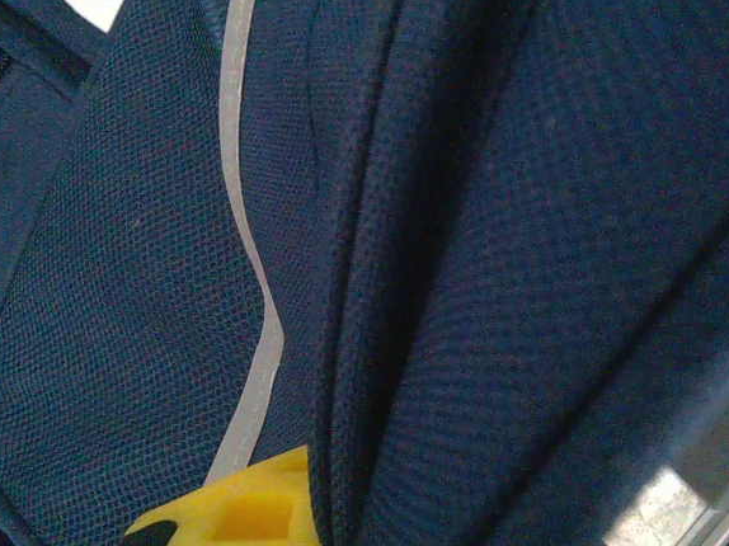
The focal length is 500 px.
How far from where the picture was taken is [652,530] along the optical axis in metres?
0.428

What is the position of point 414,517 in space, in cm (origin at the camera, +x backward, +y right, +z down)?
(-5.3, 0.5, 2.6)

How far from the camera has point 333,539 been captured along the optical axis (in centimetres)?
6.3

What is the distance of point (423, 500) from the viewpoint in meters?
0.052

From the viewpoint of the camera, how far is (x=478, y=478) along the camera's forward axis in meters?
0.049

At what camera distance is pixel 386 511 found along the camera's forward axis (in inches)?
2.22

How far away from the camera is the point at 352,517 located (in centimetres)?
6.3

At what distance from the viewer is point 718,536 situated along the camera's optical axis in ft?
1.531

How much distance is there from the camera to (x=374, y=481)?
2.40 inches

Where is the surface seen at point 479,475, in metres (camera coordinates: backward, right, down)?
(-0.049, 0.011, 0.020)

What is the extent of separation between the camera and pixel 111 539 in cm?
14.9

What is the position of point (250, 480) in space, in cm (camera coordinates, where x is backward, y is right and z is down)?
(-7.3, -1.7, 3.1)
